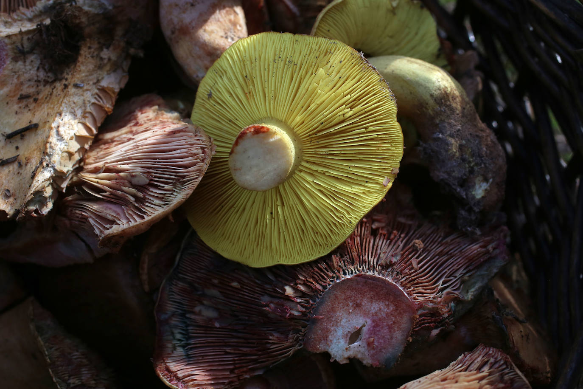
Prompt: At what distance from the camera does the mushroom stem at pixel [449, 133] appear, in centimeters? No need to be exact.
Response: About 21 cm from the camera.

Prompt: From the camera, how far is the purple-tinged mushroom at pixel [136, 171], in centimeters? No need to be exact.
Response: Somewhere near 20 cm.

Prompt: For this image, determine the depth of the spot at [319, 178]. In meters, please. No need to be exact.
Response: Looks like 0.19 m.

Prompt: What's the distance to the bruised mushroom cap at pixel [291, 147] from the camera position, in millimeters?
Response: Estimated at 187 mm.

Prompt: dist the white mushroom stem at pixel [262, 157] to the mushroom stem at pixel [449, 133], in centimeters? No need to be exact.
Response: Somewhere around 7 cm.

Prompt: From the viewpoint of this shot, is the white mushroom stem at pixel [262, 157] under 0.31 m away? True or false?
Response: True

